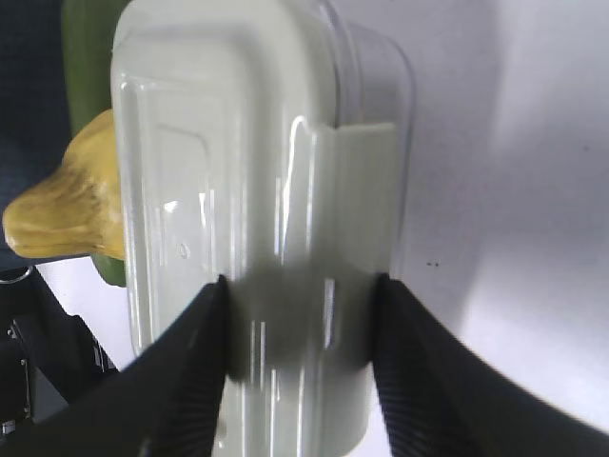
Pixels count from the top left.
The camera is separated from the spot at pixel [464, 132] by 128 millimeters.
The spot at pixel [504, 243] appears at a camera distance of 125 millimeters.
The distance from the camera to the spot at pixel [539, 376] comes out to 124 millimeters.
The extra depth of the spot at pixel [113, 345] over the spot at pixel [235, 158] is 303 millimeters.
